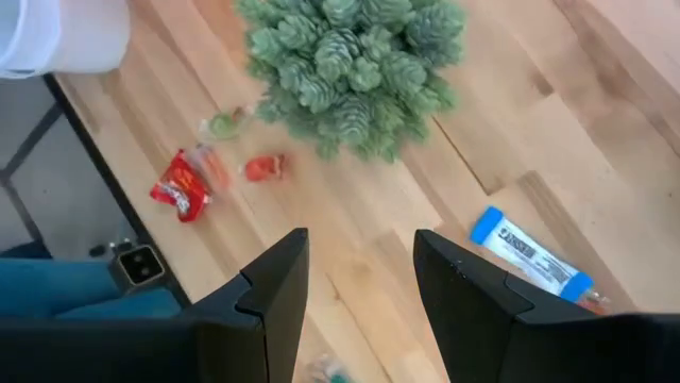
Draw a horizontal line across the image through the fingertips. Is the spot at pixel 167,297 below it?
yes

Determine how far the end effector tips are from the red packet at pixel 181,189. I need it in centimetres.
roughly 34.1 cm

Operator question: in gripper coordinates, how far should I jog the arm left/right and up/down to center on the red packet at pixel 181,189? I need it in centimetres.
left: 18.9 cm; down: 8.3 cm

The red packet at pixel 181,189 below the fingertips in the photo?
no

